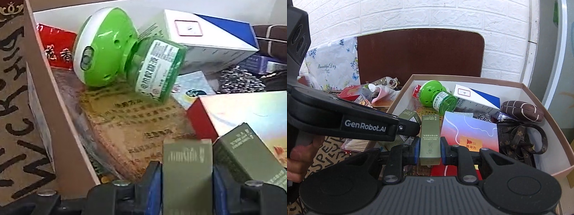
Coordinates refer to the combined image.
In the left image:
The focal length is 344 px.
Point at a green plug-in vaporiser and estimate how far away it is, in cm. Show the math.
Location: (120, 54)
Edges: (77, 36), (176, 77)
Size in the image = √((176 - 77)² + (77 - 36)²) = 107 px
True size ≈ 7.5 cm
Depth = focal length · true size / size in the image = 344 · 7.5 / 107 = 24.1 cm
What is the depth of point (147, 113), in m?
0.24
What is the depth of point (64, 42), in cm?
27.5
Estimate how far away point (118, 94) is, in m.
0.26
